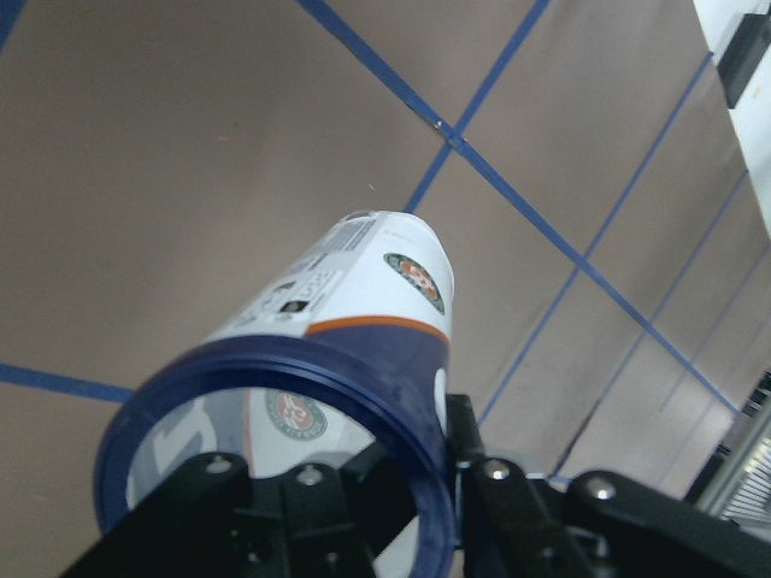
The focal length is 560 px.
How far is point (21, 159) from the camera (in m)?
0.242
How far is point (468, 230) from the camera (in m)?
0.439
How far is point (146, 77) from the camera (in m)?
0.257
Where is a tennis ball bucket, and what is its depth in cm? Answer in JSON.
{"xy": [328, 366], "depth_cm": 11.3}
